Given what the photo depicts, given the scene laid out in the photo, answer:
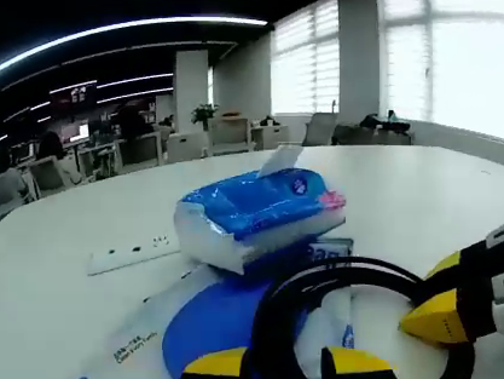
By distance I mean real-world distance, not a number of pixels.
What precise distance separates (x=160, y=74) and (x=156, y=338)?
655.7 cm

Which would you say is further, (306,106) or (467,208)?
(306,106)

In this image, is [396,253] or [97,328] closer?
[97,328]

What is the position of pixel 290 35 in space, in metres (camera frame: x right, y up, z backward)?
(0.548, 2.735, -3.902)

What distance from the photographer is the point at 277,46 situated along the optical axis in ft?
14.273

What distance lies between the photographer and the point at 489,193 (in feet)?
1.362

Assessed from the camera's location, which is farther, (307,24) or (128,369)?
(307,24)

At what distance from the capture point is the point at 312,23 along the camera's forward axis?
335.1 centimetres

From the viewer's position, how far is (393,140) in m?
1.950

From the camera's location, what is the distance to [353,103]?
277.8 centimetres

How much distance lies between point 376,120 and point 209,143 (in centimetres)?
175.1

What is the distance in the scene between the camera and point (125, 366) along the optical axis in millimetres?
101

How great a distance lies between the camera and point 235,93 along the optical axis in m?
5.877

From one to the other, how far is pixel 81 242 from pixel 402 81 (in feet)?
8.997

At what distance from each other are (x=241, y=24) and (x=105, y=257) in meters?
5.226

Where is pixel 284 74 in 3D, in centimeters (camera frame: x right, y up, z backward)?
(49.7, 204.3, -418.6)

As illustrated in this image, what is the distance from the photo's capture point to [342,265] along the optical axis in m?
0.176
